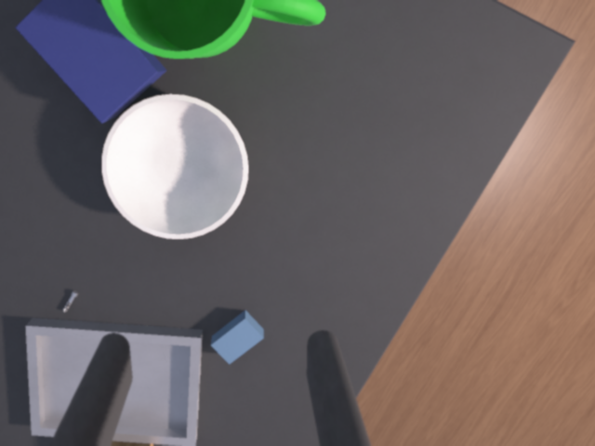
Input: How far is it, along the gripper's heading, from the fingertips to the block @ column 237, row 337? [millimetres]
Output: 186 mm
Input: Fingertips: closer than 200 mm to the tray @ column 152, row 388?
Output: no
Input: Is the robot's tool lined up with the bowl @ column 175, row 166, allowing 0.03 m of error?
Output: no
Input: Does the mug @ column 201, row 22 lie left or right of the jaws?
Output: left
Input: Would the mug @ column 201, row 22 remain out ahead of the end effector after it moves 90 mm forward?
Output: yes
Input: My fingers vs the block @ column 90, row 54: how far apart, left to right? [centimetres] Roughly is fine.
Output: 8 cm to the left
